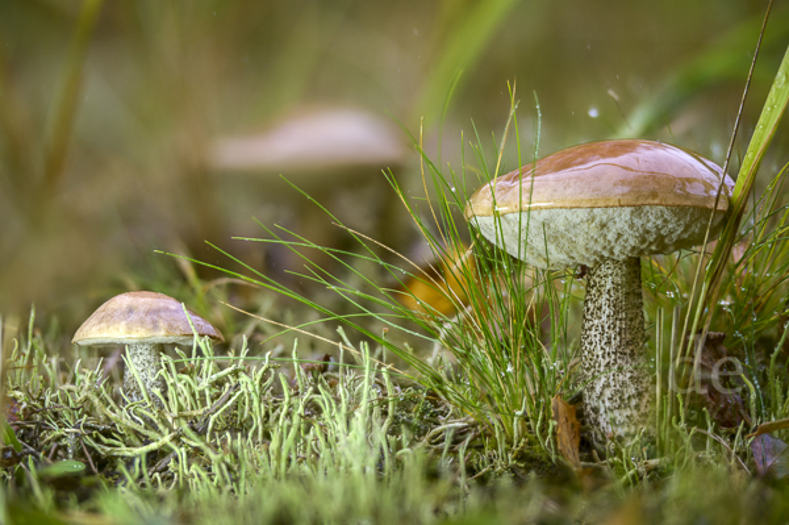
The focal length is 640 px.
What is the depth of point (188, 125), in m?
0.178
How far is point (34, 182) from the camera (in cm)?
16.0
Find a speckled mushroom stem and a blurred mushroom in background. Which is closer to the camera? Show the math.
Speckled mushroom stem: pixel (614, 351), depth ≈ 17.9 cm
Blurred mushroom in background: pixel (318, 171), depth ≈ 26.3 cm
Compare the depths: 17.9 < 26.3
Closer: speckled mushroom stem
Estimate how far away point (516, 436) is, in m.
0.163
